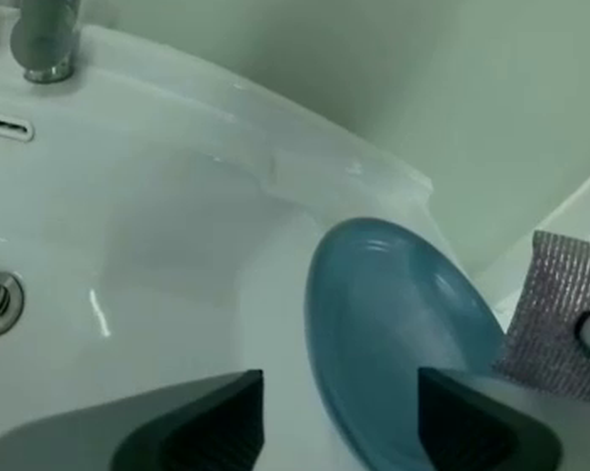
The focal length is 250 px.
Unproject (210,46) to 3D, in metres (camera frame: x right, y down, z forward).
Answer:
(-0.137, -0.285, 0.340)

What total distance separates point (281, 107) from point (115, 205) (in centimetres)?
19.8

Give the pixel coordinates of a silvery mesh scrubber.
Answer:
(573, 311)

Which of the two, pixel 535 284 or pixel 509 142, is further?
pixel 509 142

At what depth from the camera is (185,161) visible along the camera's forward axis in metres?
0.23

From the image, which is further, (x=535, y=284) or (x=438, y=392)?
(x=535, y=284)

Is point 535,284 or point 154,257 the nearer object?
point 535,284

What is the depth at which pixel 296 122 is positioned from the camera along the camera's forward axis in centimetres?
29.4

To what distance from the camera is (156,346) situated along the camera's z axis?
0.735 ft

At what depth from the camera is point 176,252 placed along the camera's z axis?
255 millimetres

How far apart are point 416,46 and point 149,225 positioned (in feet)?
1.54

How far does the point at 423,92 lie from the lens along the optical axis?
0.40 meters

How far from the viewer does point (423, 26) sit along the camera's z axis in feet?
1.04

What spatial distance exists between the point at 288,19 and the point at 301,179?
0.842 feet

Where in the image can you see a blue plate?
(382, 340)

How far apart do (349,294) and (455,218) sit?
0.66 m

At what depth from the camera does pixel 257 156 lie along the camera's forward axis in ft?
0.89

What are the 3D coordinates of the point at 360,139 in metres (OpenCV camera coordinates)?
(0.088, -0.135, 0.333)

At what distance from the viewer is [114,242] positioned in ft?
0.75
